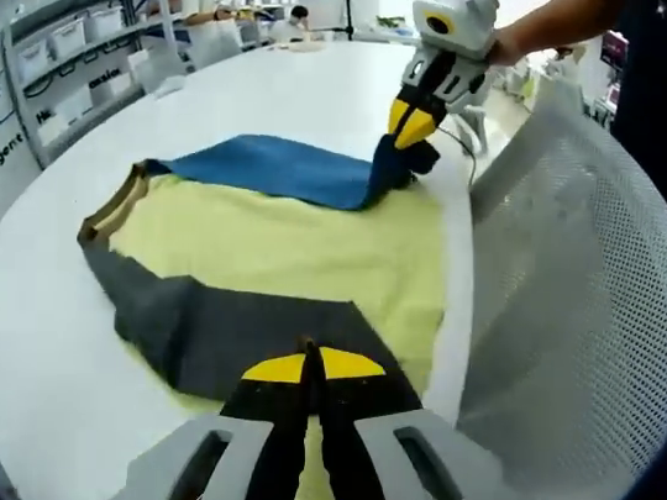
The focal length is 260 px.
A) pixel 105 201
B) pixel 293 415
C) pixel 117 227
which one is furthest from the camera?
pixel 105 201

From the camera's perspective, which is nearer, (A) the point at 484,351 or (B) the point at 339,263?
(A) the point at 484,351

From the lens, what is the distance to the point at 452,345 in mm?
174

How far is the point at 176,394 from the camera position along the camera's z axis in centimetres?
14.4

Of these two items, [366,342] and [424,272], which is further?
[424,272]

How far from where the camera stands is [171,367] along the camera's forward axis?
0.466 feet

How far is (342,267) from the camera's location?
221 millimetres

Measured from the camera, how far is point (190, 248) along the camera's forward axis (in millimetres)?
232

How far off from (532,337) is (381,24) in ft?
13.806

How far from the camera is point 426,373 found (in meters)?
0.161

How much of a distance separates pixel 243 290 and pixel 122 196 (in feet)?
0.839

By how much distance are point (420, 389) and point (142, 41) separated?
11.087 ft

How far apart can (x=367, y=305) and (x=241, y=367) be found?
10.3cm

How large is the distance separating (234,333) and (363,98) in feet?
1.723

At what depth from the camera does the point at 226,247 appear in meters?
0.235

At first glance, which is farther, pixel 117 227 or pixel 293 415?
pixel 117 227

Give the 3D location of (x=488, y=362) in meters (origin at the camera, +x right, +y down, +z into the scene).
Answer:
(0.116, 0.085, 0.158)

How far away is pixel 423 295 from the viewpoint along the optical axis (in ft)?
0.663

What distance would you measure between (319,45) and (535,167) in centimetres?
148.9

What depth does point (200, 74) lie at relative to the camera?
35.33 inches

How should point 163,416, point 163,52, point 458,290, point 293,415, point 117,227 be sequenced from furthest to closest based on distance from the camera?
point 163,52, point 117,227, point 458,290, point 163,416, point 293,415

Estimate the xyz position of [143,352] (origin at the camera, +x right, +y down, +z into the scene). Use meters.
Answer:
(-0.134, 0.077, 0.142)

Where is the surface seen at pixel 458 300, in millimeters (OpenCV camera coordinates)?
(105, 43, 199)
